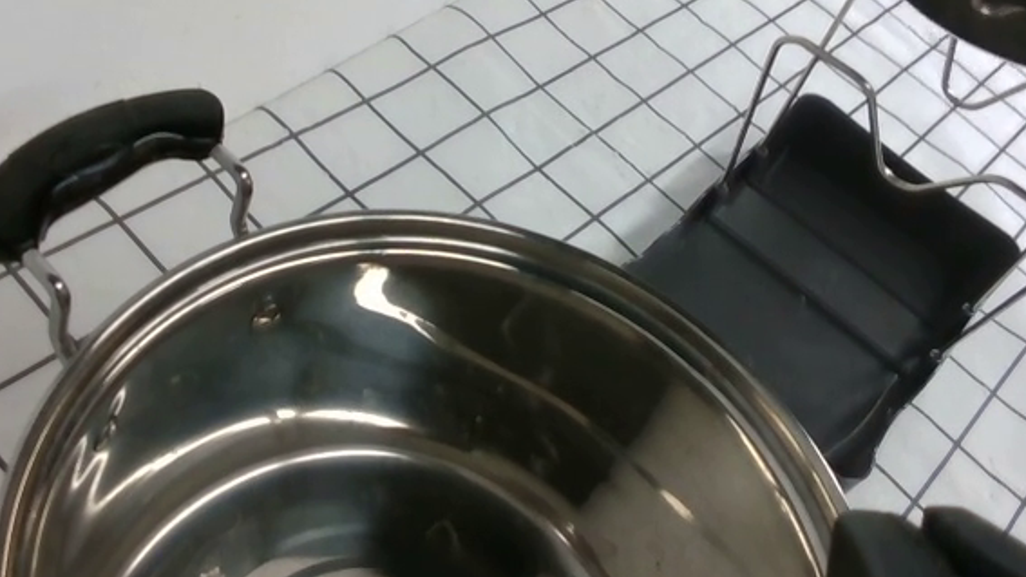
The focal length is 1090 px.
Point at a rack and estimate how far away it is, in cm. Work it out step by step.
Location: (836, 266)
Edges: (744, 114), (967, 335)
Apparent span = sqrt((967 - 744)^2 + (335 - 114)^2) = 314 px
Actual span ≈ 16.7 cm
Depth = focal length * actual span / apparent span = 1090 * 16.7 / 314 = 58.0 cm
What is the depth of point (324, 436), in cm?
37.9
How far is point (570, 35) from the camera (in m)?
0.622
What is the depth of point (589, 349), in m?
0.351
